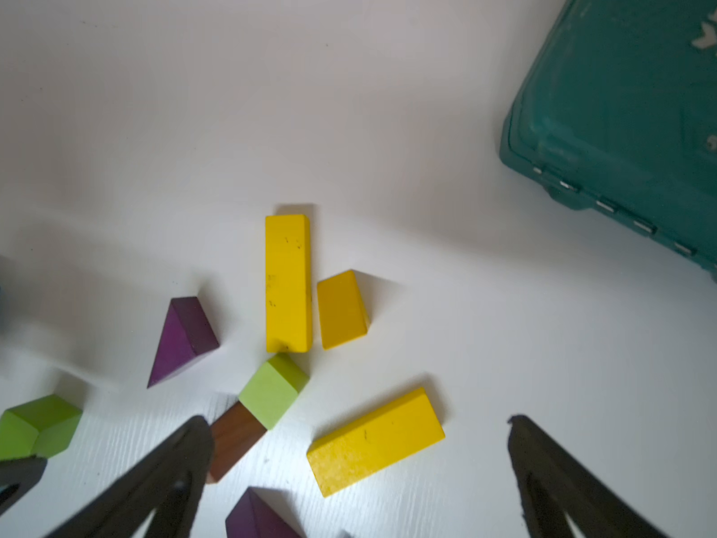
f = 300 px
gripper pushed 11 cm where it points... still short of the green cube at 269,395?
No

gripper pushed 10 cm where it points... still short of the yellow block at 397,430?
No

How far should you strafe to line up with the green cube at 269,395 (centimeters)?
Left: 5.7 cm

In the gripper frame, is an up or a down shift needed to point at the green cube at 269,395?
Down

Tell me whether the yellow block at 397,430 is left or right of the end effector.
Right

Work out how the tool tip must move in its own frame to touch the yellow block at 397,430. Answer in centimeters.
Right: 2.7 cm, down: 9.5 cm, forward: 7.2 cm

